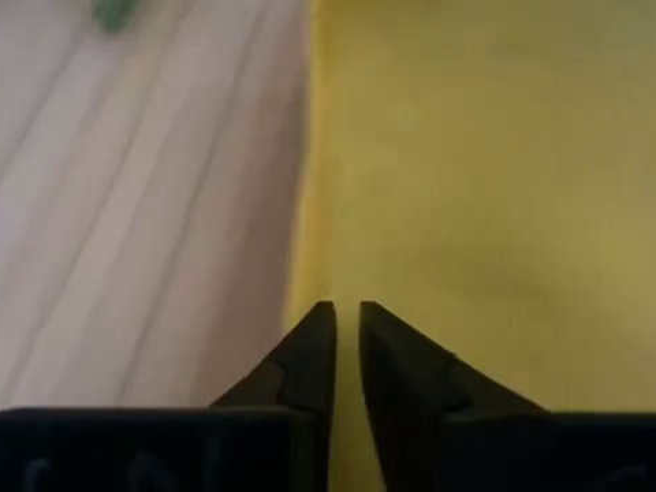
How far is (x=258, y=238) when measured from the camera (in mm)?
155

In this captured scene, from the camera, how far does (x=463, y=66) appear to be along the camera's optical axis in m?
0.16

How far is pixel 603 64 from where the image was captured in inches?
6.15

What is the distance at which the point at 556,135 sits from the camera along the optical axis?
0.15 meters

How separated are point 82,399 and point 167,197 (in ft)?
0.25

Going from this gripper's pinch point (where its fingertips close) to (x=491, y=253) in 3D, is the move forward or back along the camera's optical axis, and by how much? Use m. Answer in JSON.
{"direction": "forward", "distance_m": 0.028}

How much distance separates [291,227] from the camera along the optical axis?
0.507ft

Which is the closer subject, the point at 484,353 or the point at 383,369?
the point at 383,369

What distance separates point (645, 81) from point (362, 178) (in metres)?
0.10

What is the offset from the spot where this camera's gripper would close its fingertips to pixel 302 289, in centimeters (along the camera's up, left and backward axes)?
(0.6, 1.5, -3.3)

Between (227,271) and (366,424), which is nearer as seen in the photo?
(366,424)

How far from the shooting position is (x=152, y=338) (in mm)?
147

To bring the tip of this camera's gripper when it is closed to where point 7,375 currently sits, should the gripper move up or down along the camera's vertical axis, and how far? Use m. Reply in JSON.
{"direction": "down", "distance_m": 0.025}

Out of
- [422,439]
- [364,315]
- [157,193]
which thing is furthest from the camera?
[157,193]

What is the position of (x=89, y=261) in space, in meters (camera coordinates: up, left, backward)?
(-0.006, 0.090, -0.164)

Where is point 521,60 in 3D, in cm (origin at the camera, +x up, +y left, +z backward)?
(6.7, -6.9, -16.1)

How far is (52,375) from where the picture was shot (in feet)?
0.48

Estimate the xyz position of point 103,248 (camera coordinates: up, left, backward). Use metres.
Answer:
(-0.001, 0.086, -0.165)

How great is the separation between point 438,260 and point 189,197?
9.5 cm

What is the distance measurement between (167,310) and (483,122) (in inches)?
4.98

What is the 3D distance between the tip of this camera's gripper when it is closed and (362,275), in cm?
3.2

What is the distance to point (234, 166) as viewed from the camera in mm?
170

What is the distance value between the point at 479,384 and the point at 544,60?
13.9cm

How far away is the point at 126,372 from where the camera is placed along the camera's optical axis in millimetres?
144

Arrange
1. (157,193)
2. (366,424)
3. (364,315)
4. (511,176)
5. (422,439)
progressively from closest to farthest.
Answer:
(422,439) → (364,315) → (366,424) → (511,176) → (157,193)

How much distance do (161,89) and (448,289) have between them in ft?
0.49
